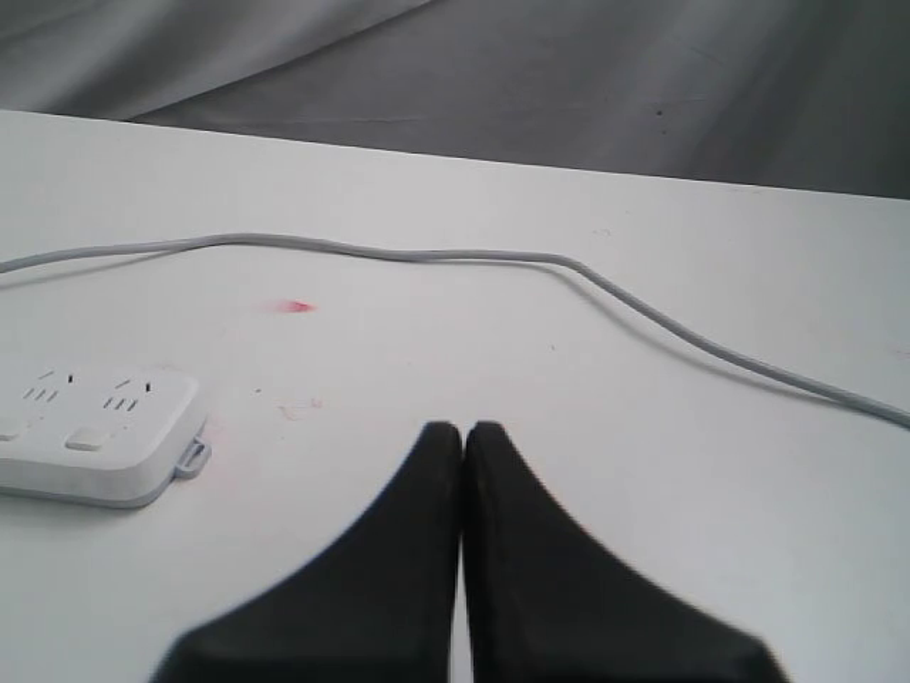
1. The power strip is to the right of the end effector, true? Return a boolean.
False
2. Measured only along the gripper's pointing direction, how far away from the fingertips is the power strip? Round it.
19 centimetres.
